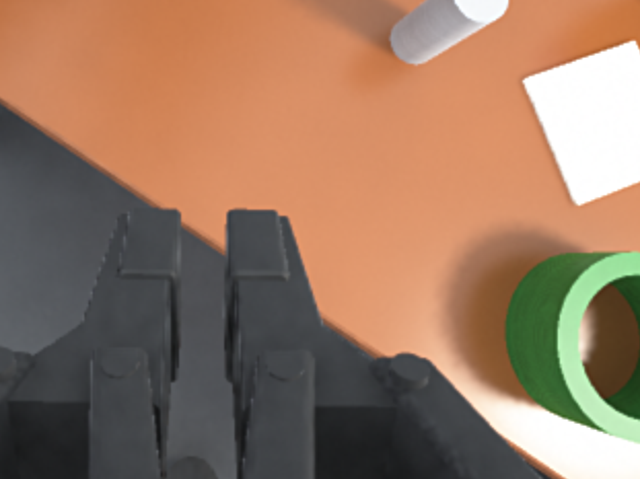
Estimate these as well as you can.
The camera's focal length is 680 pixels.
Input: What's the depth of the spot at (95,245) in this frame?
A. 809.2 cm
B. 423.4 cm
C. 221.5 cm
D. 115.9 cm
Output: D
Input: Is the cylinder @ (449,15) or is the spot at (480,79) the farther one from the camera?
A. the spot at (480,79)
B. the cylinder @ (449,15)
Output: A
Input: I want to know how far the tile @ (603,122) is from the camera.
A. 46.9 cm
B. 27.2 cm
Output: A
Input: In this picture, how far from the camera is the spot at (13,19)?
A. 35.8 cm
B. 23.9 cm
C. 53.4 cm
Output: A
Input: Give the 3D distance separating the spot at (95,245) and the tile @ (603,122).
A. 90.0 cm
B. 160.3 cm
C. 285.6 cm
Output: A
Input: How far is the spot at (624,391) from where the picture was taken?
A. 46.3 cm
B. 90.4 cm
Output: A
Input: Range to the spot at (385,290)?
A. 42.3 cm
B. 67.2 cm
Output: A
